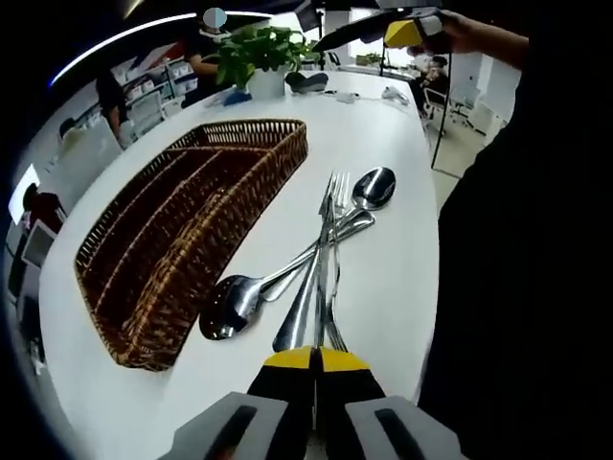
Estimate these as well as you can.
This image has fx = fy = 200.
closer one (the knife located at (299, 314), the fork located at (339, 196)): The knife.
closer one (the white table located at (369, 115), the wicker cutlery basket located at (276, 165)): The wicker cutlery basket.
closer one (point (170, 113), point (282, 130)): Point (282, 130).
closer one (point (438, 117), point (394, 315)): Point (394, 315).
closer one (point (355, 78), point (210, 360)): Point (210, 360).
the wicker cutlery basket located at (276, 165)–the fork located at (339, 196) distance: 8 cm.
viewer distance to point (190, 236): 19 cm.
